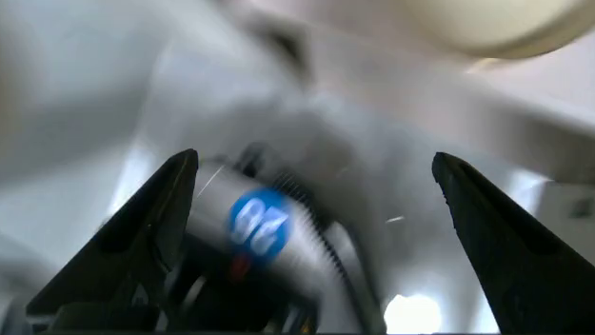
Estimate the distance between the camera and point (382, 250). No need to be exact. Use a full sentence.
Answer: Point (382, 250) is at a depth of 63 centimeters.
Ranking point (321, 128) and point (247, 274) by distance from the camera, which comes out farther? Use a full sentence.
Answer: Of point (321, 128) and point (247, 274), the more distant from the viewpoint is point (321, 128).
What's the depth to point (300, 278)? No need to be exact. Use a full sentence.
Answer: In this image, the depth of point (300, 278) is roughly 45 centimeters.
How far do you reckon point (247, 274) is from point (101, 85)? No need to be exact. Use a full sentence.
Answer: The distance separating point (247, 274) and point (101, 85) is roughly 55 centimeters.
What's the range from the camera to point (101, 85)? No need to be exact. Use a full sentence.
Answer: Point (101, 85) has a depth from the camera of 69 centimeters.
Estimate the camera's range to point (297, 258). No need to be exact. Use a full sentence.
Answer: As far as I can tell, point (297, 258) is 45 centimeters from the camera.
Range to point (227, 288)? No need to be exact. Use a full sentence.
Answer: The photo places point (227, 288) at a depth of 53 centimeters.
